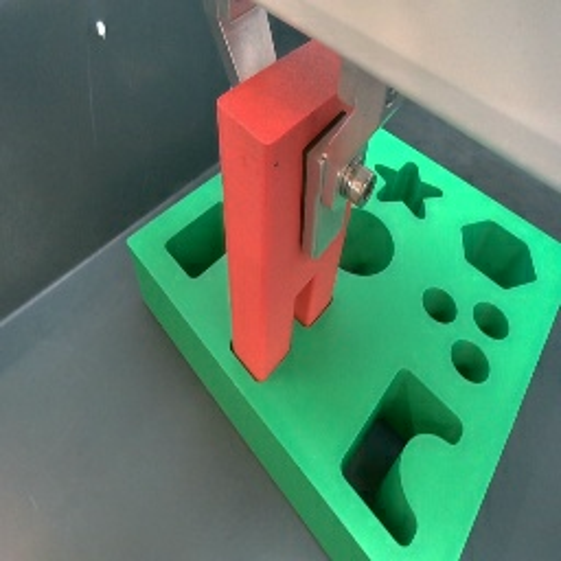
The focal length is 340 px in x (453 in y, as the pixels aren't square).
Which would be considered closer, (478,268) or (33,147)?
(33,147)

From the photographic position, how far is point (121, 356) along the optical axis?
243 mm

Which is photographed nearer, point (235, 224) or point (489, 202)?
point (235, 224)

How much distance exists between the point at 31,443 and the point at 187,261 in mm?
129

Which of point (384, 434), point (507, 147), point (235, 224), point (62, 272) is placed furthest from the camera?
point (62, 272)

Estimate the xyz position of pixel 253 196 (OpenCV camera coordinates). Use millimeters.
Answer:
(-7, -21, 114)

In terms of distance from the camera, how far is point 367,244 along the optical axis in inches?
10.49

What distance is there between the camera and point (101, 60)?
25.8cm

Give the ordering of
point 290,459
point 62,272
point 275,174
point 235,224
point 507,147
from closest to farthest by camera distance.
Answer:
point 507,147 → point 275,174 → point 235,224 → point 290,459 → point 62,272

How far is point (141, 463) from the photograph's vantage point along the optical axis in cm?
20.7

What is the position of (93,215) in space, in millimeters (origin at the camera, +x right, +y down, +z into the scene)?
(-150, -40, 282)

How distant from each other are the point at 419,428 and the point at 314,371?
2.92 inches

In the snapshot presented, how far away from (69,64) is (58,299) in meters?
0.131

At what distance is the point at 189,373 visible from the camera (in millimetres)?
238

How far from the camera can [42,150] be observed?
24.4cm

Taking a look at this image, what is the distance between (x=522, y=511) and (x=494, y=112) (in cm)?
21.5

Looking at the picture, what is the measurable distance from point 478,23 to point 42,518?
0.250 meters

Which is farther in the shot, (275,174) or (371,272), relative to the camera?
(371,272)

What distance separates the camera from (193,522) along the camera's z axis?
192 mm

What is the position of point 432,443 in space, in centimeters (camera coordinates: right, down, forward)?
(7.9, 6.1, 17.0)

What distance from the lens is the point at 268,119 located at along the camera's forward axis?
106mm

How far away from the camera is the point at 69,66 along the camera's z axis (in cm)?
24.3

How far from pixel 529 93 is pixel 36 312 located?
11.97 inches
